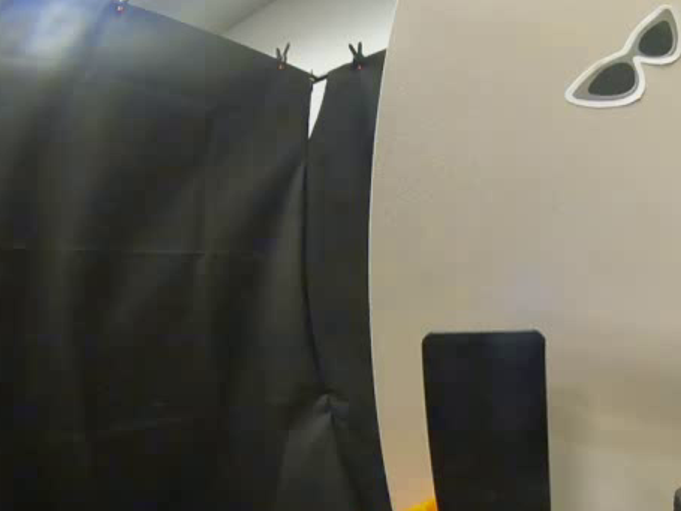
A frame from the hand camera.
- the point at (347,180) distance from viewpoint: 123 centimetres
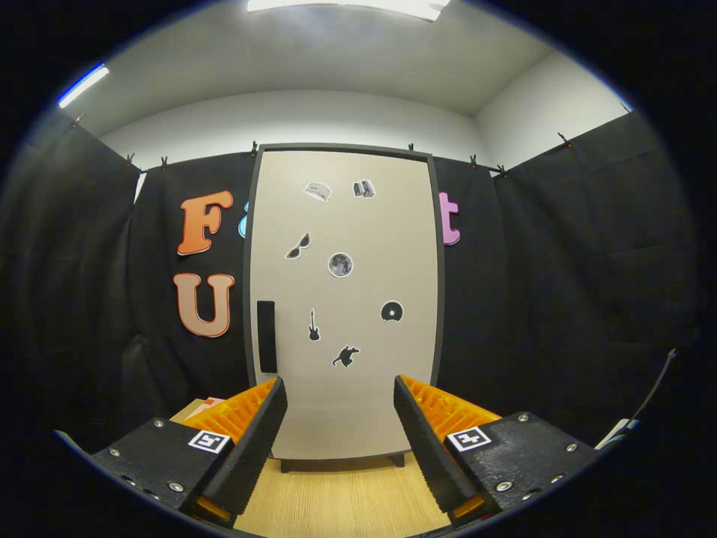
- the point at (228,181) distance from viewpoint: 98 centimetres
